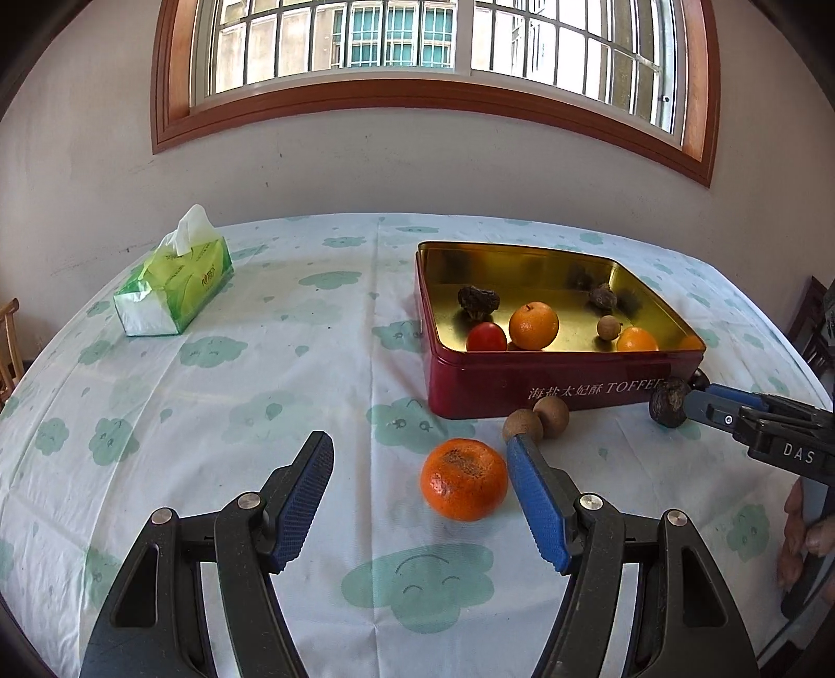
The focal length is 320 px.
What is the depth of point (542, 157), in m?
0.591
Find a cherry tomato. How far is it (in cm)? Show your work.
Pixel: (485, 337)
Edge pixels: (467, 336), (505, 336)
Size in the image = 505 - 467 = 38 px
True size ≈ 2.8 cm
Depth = focal length * true size / size in the image = 320 * 2.8 / 38 = 23.6 cm
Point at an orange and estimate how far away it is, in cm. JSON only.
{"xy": [465, 474], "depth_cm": 13.4}
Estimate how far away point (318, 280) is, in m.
0.341
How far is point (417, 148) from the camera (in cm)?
58.0
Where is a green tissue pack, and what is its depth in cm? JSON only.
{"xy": [178, 278], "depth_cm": 24.5}
